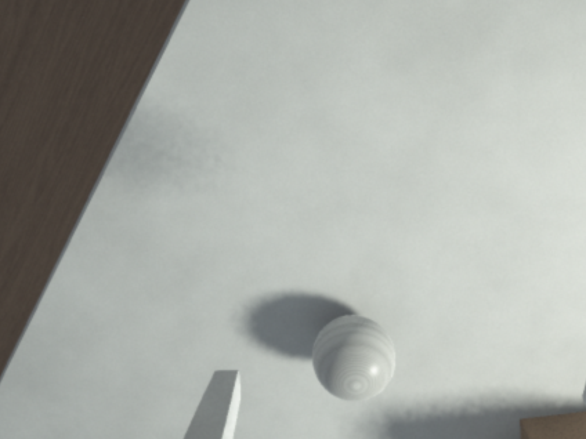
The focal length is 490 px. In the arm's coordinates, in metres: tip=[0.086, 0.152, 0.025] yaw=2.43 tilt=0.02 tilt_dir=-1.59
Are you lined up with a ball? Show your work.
Ball: pixel (353, 358)
Spot straight below the gripper: (374, 226)
Gap right in the image ≈ -0.011 m
Gap up in the image ≈ -0.052 m
Image right, in the arm's axes = (cos(yaw), sin(yaw)) = (cos(2.43), sin(2.43)) = (-0.757, 0.653)
Image up, in the arm's axes = (-sin(yaw), cos(yaw)) = (-0.653, -0.757)
Move = gap right · image right + gap up · image up = -0.011 · (-0.757, 0.653) + (-0.052) · (-0.653, -0.757) = (0.042, 0.032) m
Goal = tip + move = (0.086, 0.152) + (0.042, 0.032) = (0.128, 0.184) m
Length of the move = √(0.042² + 0.032²) = 0.053 m
Lined up (within 0.02 m)? 0.053 ≥ 0.02, so no
